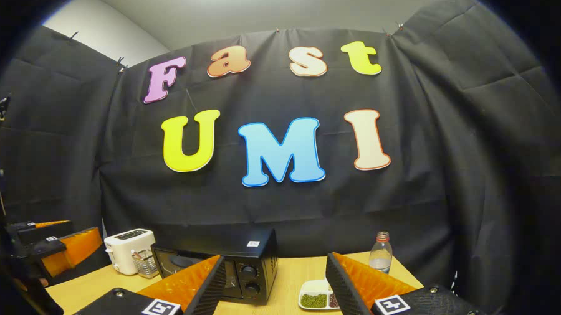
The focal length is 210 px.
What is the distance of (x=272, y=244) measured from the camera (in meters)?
0.55

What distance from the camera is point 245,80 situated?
35.68 inches

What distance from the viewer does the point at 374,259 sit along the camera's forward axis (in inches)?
15.16

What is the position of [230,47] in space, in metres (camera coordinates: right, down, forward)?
(-0.276, -0.740, 0.980)

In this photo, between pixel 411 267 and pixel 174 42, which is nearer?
pixel 411 267

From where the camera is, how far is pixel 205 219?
799mm

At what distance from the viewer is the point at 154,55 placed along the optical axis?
1.98 m

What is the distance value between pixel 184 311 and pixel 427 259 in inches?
39.07

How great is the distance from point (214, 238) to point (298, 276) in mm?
307

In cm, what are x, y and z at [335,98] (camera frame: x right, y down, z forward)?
(24.4, -30.2, 84.4)

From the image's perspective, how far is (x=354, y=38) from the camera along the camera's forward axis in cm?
93.9

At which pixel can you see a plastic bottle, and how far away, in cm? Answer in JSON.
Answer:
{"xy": [381, 253], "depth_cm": 37.9}

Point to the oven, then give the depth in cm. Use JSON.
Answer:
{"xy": [245, 261], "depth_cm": 39.3}

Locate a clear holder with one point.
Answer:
(143, 262)

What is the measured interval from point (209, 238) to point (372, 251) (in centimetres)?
44.4

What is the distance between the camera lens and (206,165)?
84.0cm

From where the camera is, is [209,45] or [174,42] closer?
[209,45]

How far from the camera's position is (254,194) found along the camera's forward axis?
0.79m

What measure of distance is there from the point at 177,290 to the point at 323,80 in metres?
0.97

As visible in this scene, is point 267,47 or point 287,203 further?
point 267,47
